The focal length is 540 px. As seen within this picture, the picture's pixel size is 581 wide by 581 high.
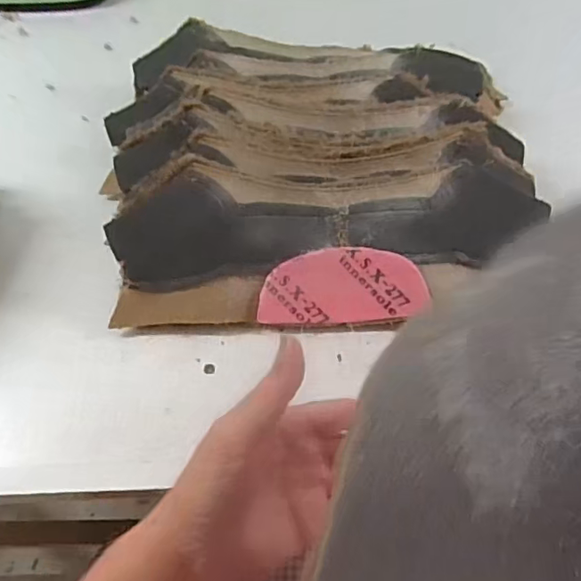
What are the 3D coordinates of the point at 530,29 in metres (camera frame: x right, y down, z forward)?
(0.361, -0.392, 0.818)

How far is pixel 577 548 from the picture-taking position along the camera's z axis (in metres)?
0.186

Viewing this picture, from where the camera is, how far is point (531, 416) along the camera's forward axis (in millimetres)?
193

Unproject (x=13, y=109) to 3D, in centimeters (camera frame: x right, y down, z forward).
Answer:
(-30.8, -20.2, 60.5)

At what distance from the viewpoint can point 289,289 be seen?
16.94 inches

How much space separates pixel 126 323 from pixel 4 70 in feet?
1.359

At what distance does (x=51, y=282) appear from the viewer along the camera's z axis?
45.5cm

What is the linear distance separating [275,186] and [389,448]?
277 millimetres

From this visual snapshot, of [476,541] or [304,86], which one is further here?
[304,86]

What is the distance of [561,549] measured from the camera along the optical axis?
0.185m

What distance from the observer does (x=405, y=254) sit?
439 mm

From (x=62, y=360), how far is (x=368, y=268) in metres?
0.248

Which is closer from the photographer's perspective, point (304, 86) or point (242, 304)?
point (242, 304)

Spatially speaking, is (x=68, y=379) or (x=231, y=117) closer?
(x=68, y=379)

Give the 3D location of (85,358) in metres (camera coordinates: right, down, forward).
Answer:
(-0.157, 0.052, 0.418)

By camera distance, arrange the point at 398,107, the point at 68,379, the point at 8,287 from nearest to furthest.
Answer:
the point at 68,379 → the point at 8,287 → the point at 398,107

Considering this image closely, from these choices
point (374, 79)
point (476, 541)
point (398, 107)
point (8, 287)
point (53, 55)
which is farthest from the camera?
point (53, 55)

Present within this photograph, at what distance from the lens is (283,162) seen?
442mm

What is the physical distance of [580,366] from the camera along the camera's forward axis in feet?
0.654

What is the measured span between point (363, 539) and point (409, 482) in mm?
26

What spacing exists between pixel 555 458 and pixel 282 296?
0.878 feet

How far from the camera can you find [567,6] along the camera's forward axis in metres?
0.818

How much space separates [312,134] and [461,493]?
0.341 meters
